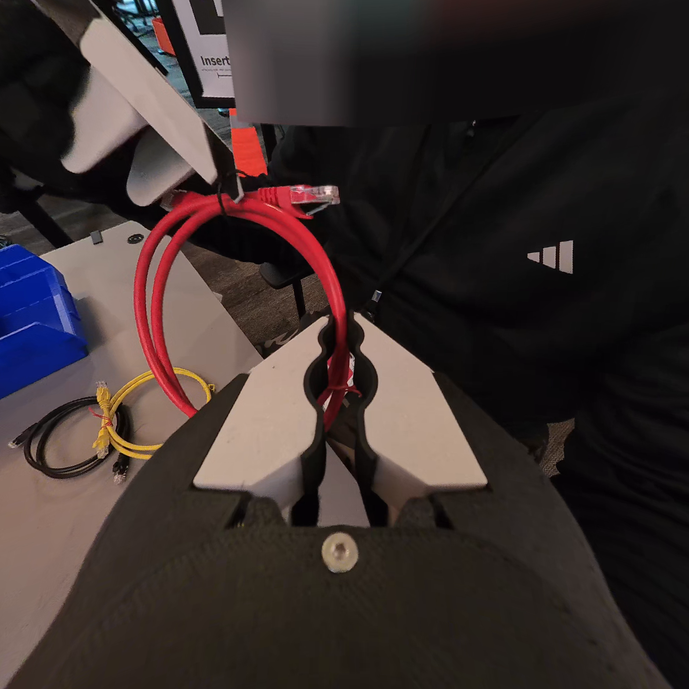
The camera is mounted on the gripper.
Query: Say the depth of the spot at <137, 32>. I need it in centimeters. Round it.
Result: ~417 centimeters
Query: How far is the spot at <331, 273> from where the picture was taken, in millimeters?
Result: ~133 millimeters
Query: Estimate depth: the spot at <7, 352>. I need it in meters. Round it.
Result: ~0.40 meters
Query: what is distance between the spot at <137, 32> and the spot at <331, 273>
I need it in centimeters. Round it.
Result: ~661 centimeters
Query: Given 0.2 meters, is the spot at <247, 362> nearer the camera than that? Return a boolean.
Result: false
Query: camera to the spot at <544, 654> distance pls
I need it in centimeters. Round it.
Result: ~4 centimeters
